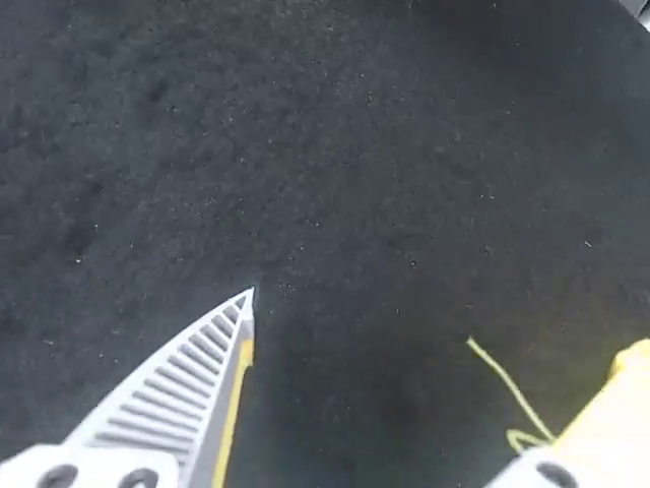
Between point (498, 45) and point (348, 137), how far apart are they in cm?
12.4

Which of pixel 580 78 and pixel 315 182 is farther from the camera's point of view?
pixel 580 78

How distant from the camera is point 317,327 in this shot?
7.56 inches

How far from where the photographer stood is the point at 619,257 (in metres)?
0.259

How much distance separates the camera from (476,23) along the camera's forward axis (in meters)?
0.274

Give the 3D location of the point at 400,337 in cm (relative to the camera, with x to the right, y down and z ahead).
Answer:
(3.8, 4.4, 20.3)

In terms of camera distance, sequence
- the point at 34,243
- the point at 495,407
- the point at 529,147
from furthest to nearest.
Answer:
the point at 529,147
the point at 495,407
the point at 34,243

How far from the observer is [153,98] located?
0.646ft

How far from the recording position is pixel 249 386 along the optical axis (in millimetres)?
177

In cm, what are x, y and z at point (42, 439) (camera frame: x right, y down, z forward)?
(-8.9, 6.6, 15.2)

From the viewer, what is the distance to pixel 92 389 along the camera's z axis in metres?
0.160

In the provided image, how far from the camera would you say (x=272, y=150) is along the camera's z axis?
0.681 ft

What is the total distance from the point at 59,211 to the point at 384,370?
143mm

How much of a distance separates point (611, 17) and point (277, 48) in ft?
0.839

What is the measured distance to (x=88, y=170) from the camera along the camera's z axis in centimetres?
18.0

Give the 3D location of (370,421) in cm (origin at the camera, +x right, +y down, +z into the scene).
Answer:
(2.3, 7.5, 18.8)

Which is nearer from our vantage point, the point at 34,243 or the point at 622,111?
the point at 34,243

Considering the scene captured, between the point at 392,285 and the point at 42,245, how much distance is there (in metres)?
0.141

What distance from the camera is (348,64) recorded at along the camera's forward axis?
23.5 cm

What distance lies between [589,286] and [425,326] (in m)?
0.105

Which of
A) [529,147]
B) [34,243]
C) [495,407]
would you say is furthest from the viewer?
[529,147]

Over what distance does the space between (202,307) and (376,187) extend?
0.098m

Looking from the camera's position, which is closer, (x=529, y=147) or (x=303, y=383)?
(x=303, y=383)
